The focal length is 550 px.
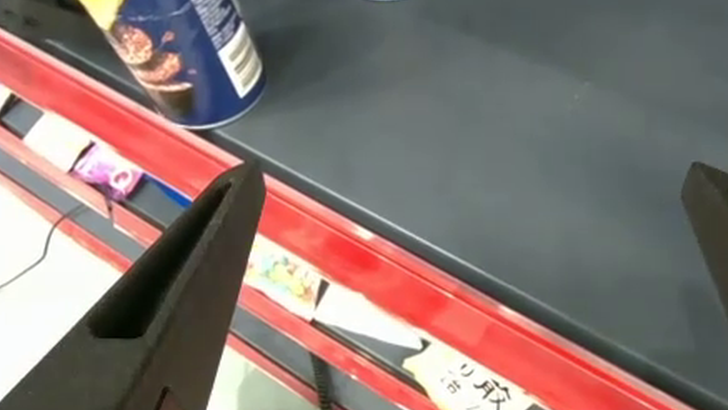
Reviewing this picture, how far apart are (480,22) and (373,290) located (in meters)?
0.176

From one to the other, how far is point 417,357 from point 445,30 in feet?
1.332

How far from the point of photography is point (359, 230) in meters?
0.258

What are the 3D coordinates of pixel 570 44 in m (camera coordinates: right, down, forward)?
(0.121, -0.095, 0.308)

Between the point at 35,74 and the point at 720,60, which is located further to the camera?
the point at 35,74

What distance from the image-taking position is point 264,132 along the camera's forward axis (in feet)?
0.989

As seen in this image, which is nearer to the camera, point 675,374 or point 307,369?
point 675,374

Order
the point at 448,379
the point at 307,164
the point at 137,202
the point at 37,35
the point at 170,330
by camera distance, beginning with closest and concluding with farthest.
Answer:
the point at 170,330 < the point at 307,164 < the point at 37,35 < the point at 448,379 < the point at 137,202

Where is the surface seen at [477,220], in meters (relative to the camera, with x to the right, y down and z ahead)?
(0.053, 0.008, 0.254)

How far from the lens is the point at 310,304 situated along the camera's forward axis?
27.14 inches

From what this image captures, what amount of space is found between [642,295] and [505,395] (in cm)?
39.9

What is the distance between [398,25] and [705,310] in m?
0.230

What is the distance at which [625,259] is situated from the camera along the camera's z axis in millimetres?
233

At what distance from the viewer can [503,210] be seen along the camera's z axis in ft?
0.835

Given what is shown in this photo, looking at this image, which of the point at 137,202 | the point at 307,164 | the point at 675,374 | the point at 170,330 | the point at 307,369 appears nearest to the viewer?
the point at 170,330

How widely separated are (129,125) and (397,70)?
161 millimetres

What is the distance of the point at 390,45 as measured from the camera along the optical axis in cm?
32.6

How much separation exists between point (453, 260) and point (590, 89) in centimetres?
13.0

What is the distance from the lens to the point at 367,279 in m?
0.271

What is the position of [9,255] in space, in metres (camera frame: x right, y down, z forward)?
(-0.855, 0.123, 1.440)

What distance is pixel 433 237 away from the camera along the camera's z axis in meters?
0.251

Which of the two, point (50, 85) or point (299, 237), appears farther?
point (50, 85)

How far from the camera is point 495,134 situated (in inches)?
11.03
